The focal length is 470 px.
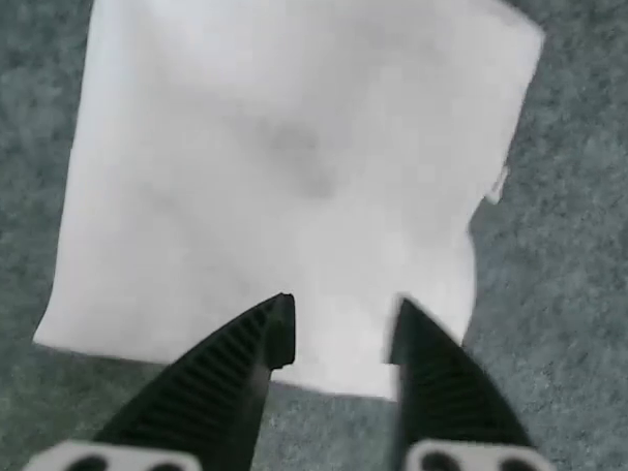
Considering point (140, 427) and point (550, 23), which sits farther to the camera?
point (550, 23)

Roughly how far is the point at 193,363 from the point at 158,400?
0.042 ft

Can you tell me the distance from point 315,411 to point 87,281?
10.6 cm

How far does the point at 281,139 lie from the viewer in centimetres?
17.9

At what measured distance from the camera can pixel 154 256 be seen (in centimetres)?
17.9

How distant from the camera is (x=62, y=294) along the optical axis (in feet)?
0.58

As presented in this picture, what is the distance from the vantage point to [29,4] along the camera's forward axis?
0.16 meters

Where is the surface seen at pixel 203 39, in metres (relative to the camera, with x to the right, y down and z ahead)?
(-0.040, -0.070, 0.169)

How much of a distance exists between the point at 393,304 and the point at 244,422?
111 millimetres

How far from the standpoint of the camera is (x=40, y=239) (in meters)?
0.17

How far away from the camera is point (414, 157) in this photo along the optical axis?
18.6 centimetres

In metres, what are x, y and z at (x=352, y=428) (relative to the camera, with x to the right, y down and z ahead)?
(0.017, 0.084, 0.204)

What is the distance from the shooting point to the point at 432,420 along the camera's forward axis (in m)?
0.09

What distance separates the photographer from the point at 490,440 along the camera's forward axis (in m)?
0.08

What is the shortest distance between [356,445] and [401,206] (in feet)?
0.35

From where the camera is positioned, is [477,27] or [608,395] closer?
[477,27]

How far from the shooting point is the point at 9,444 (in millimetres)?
185

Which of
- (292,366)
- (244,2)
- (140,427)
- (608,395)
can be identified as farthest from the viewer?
(608,395)

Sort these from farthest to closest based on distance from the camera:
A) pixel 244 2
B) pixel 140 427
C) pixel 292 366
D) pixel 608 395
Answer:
pixel 608 395, pixel 292 366, pixel 244 2, pixel 140 427

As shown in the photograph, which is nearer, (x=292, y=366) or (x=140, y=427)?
(x=140, y=427)

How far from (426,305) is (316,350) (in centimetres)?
5.1

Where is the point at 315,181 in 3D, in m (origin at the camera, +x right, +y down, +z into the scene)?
(0.000, -0.021, 0.183)

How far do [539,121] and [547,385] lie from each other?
0.404 ft
